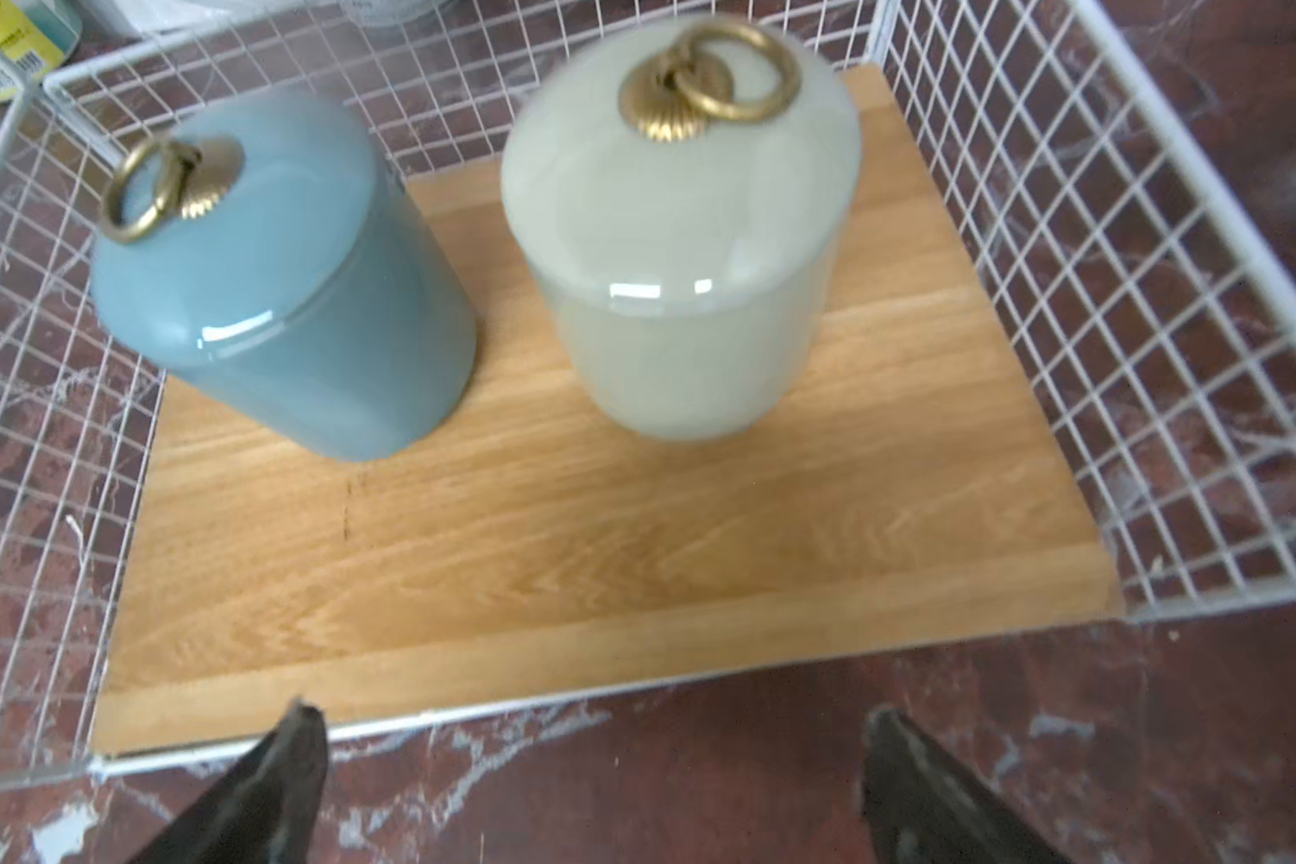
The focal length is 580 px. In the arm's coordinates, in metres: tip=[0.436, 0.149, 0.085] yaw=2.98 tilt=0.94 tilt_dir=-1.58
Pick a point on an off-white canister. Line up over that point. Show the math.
Off-white canister: at (682, 153)
Where the gripper would land: (649, 724)
Offset right in the image ≈ 0.021 m
Offset up in the image ≈ 0.091 m
Image right, in the arm's axes = (cos(yaw), sin(yaw)) = (cos(2.98), sin(2.98)) = (-0.987, 0.161)
Image up, in the arm's axes = (-sin(yaw), cos(yaw)) = (-0.161, -0.987)
Move = offset right * image right + offset up * image up = 0.021 * (-0.987, 0.161) + 0.091 * (-0.161, -0.987) = (-0.035, -0.086) m
New position = tip + move = (0.436, 0.149) + (-0.035, -0.086) = (0.401, 0.063) m
Length of the move = sqrt((-0.035)^2 + (-0.086)^2) = 0.093 m
Lined up already (within 0.02 m)? 0.093 >= 0.02, so no
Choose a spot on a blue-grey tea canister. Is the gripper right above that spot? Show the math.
Blue-grey tea canister: at (274, 275)
Where the gripper would land: (649, 724)
Offset right in the image ≈ -0.068 m
Offset up in the image ≈ 0.081 m
Image right, in the arm's axes = (cos(yaw), sin(yaw)) = (cos(2.98), sin(2.98)) = (-0.987, 0.161)
Image up, in the arm's axes = (-sin(yaw), cos(yaw)) = (-0.161, -0.987)
Move = offset right * image right + offset up * image up = -0.068 * (-0.987, 0.161) + 0.081 * (-0.161, -0.987) = (0.054, -0.091) m
New position = tip + move = (0.436, 0.149) + (0.054, -0.091) = (0.490, 0.058) m
Length of the move = sqrt(0.054^2 + (-0.091)^2) = 0.106 m
Lined up (within 0.02 m)? 0.106 >= 0.02, so no
